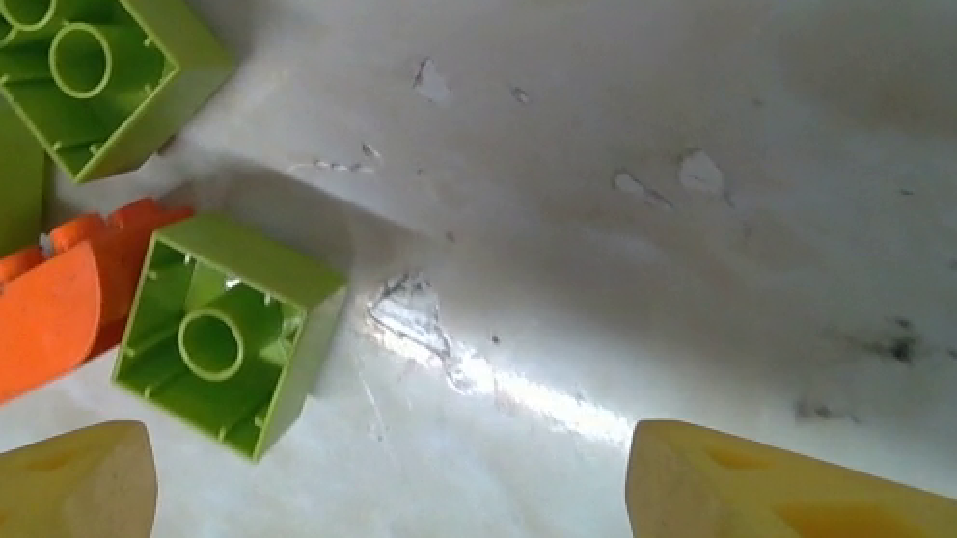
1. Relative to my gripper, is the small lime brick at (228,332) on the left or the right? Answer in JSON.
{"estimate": "left"}
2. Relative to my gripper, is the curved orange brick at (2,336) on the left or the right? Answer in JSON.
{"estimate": "left"}
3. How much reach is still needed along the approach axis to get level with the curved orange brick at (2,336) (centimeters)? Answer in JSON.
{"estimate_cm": 3.9}
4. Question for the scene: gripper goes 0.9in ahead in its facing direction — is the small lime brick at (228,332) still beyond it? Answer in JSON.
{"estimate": true}
